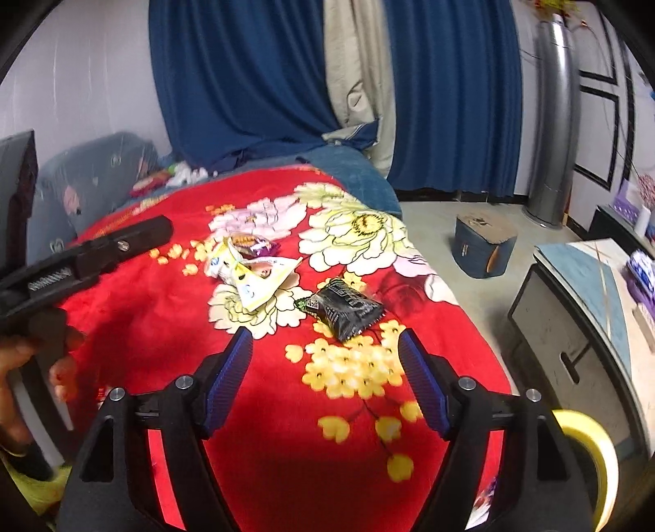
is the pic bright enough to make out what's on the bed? Yes, it's well lit and the things on the bed are easy to see.
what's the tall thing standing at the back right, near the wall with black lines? It's a tall silver cylinder, looks like a metal floor vase.
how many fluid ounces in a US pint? A US pint is 16 US fluid ounces.
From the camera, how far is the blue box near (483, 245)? It's about 0.960 m away.
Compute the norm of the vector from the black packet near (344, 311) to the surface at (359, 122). Close to 1.436 m.
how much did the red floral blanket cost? can't tell from a photo
